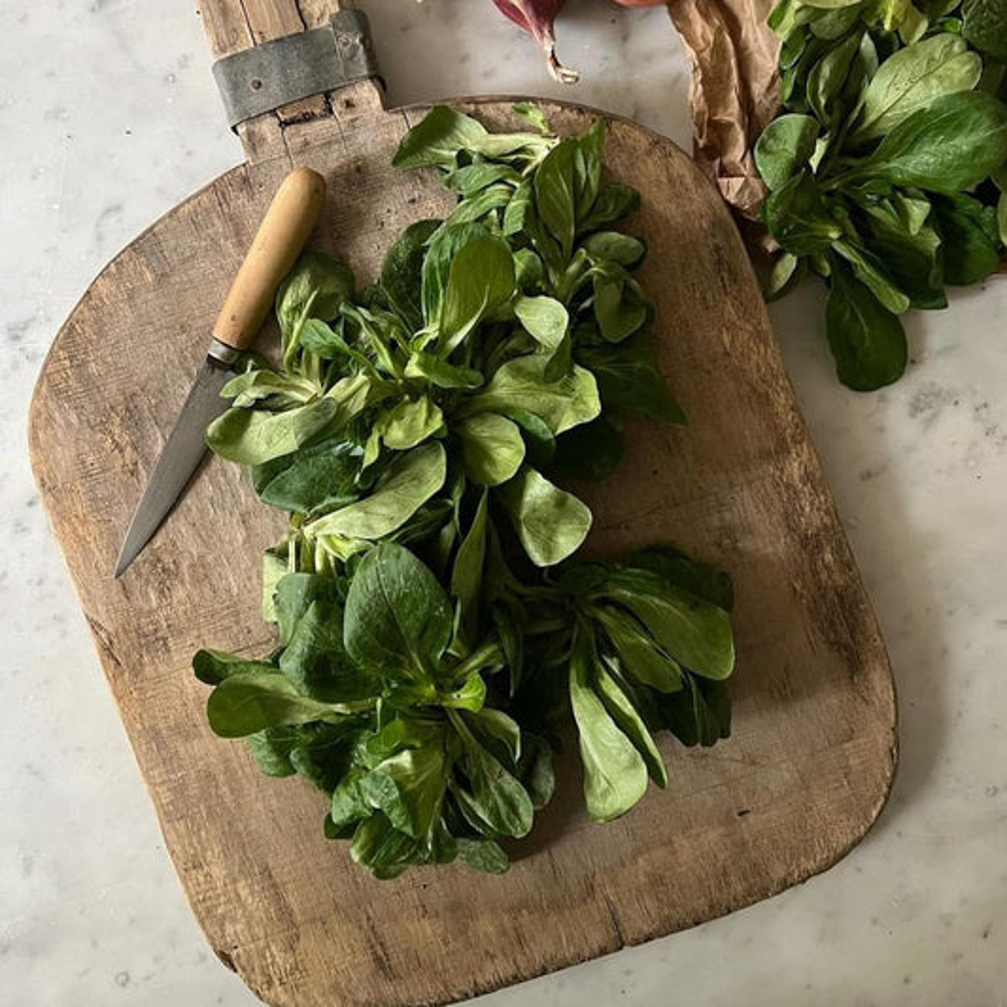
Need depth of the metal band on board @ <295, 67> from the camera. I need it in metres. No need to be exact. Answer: It's roughly 0.82 m from the lens.
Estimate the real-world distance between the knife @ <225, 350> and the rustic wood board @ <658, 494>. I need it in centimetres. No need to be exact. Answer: My estimate is 21 cm.
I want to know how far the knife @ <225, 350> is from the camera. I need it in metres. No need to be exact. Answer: Close to 0.81 m.
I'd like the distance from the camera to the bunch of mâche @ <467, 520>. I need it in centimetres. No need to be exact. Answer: Its depth is about 77 cm.
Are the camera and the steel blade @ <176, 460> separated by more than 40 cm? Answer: Yes
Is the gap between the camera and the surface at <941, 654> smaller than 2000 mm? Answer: Yes
